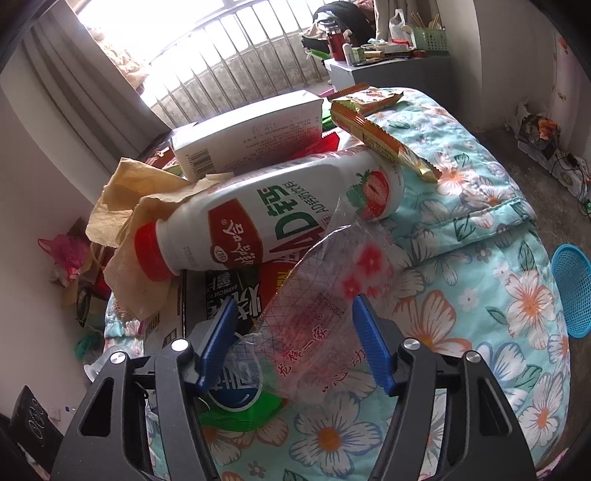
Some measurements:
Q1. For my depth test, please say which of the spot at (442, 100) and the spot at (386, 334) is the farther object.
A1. the spot at (442, 100)

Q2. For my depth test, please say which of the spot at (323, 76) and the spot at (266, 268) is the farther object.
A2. the spot at (323, 76)

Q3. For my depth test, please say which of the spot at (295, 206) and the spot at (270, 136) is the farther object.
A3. the spot at (270, 136)

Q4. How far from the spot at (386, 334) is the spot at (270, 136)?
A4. 0.168 metres

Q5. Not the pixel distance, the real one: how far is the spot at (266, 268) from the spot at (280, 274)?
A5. 0.012 metres

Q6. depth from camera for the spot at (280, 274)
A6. 0.150 metres

